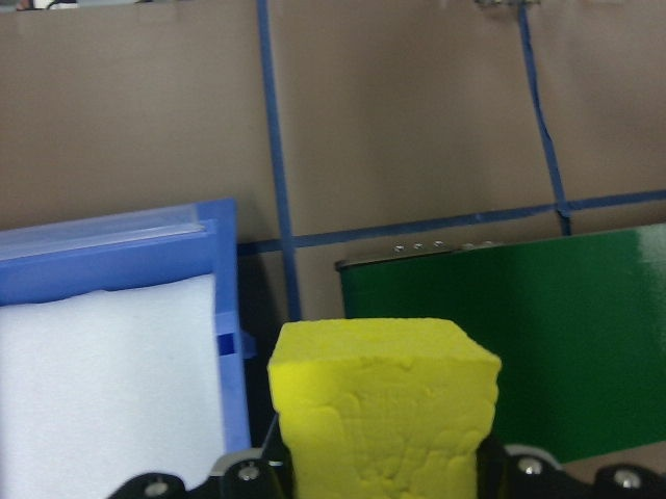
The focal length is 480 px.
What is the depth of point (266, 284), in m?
0.364
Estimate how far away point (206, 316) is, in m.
0.335
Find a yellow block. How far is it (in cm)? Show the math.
Position in the image: (385, 400)
Opposite edges: (276, 409), (493, 409)
Span in the image = 493 - 276 = 217 px
True span ≈ 6.5 cm
Distance = focal length × true span / span in the image = 480 × 6.5 / 217 = 14.4 cm
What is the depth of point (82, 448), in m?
0.308
